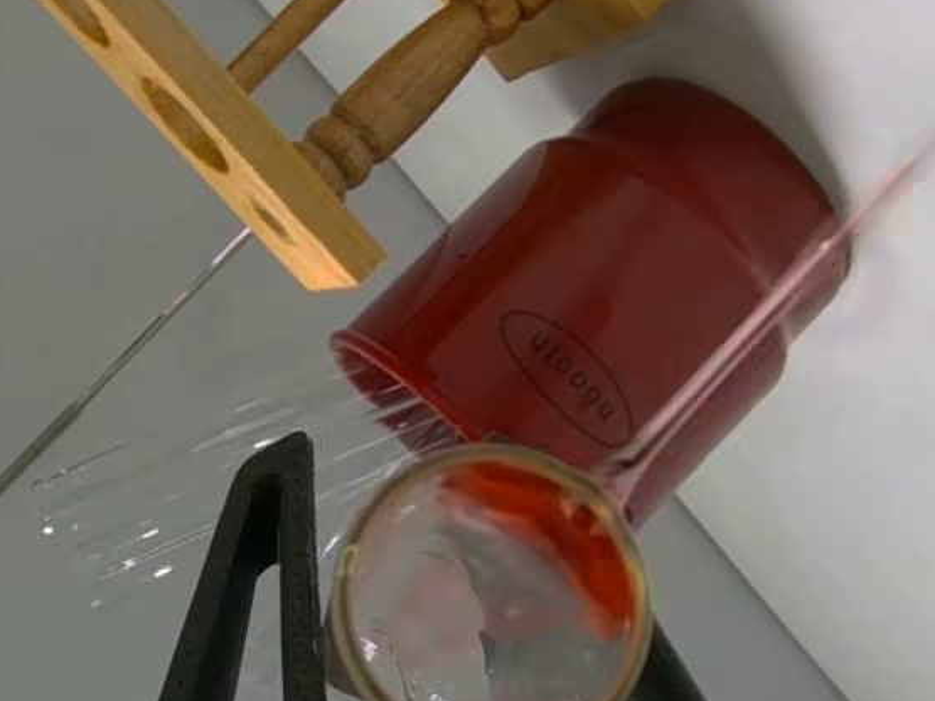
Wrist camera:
In this image, the depth of the red cup is roughly 8.5 inches.
Lengthwise, the red cup comes in at around 3.5 inches.
